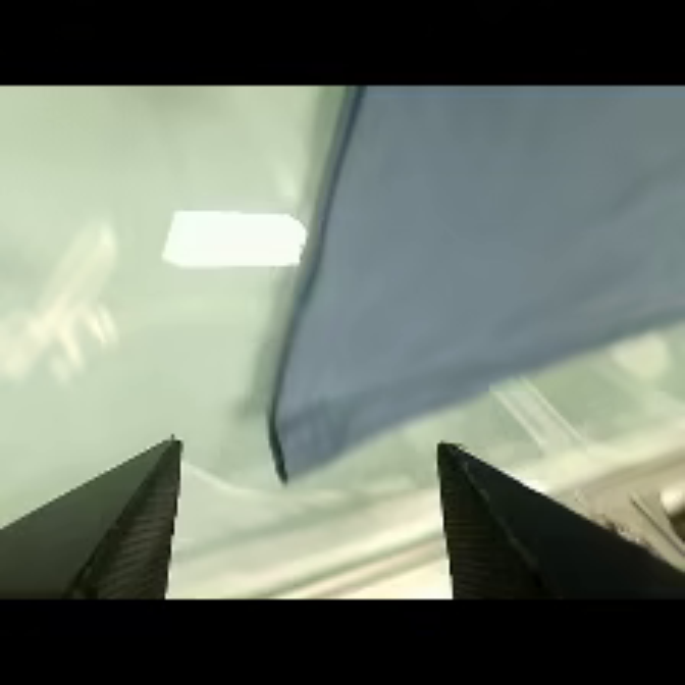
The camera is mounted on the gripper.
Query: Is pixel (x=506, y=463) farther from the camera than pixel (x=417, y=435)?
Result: yep
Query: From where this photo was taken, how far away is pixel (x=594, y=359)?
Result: I'd estimate 37.3 centimetres.
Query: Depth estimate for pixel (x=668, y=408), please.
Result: It's roughly 47.9 centimetres from the lens.
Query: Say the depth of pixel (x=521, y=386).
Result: 35.4 centimetres from the camera.
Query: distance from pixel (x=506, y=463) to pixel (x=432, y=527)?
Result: approx 5.7 centimetres
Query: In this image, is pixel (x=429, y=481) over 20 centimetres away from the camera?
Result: yep
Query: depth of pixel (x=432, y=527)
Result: Looks like 42.4 centimetres.
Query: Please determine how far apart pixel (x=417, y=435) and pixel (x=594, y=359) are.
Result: They're about 10.7 centimetres apart.
